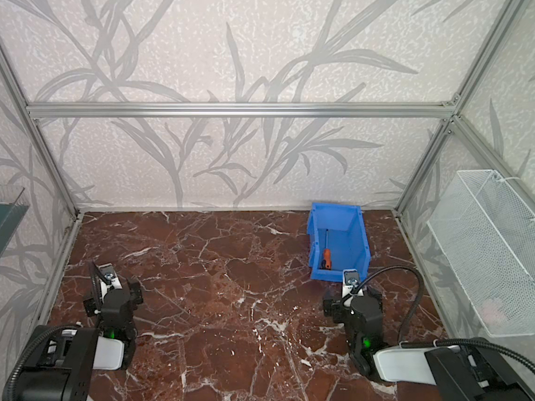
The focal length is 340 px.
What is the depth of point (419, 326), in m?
0.957
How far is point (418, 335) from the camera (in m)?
0.938
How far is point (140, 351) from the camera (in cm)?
91.0
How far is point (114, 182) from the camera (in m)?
1.186
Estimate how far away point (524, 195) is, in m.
0.752
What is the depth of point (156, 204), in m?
1.269
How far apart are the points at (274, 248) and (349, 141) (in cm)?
40.8
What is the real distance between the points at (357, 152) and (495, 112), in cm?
35.1
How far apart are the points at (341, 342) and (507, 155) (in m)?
0.611
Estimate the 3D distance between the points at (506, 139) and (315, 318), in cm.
63.9
